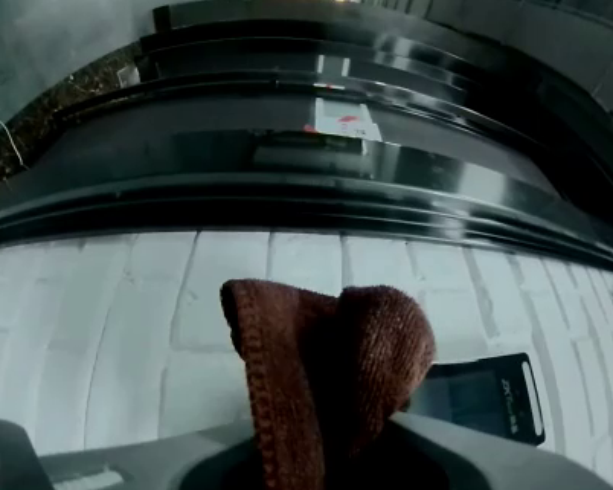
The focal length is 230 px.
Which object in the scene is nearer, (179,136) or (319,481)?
(319,481)

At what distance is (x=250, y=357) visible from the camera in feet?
0.219

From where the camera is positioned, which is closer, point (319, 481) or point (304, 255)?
point (319, 481)

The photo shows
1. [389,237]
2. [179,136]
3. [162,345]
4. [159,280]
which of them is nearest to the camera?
[162,345]

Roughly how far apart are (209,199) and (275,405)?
0.170m

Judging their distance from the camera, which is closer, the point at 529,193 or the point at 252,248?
the point at 252,248

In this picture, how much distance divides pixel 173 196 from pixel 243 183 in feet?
0.207

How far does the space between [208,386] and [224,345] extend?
29mm

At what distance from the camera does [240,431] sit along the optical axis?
0.068 m

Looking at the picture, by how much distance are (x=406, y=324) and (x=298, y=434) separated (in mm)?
52

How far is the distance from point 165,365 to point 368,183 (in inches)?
7.88

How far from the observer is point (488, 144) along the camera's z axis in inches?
34.78

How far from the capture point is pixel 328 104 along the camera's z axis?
0.879 m

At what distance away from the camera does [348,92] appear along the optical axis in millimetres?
911

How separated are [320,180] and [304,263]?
0.066 m

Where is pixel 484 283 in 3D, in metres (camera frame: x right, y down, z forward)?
(0.168, 0.031, 0.179)

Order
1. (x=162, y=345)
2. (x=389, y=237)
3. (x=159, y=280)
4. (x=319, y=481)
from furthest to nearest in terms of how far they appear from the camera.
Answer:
(x=389, y=237), (x=159, y=280), (x=162, y=345), (x=319, y=481)

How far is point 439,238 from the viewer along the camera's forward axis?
7.79 inches

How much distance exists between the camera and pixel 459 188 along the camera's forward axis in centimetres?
19.3

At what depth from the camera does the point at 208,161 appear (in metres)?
0.194

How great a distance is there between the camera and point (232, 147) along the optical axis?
0.677 feet

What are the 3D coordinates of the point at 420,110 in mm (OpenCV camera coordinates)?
(480, -618, 913)

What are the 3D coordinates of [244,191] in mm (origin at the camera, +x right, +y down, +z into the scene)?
(-50, -43, 187)
